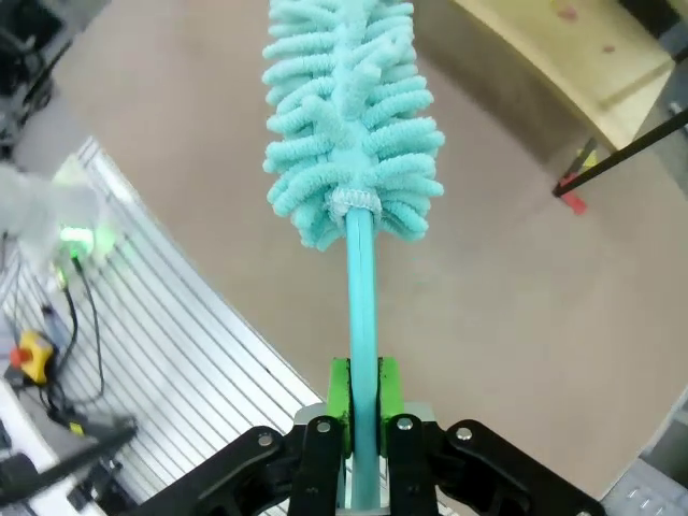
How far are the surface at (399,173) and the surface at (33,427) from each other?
Best guess: 870 mm.
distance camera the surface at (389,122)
136 mm or so.
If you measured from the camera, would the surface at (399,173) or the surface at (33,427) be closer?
the surface at (399,173)
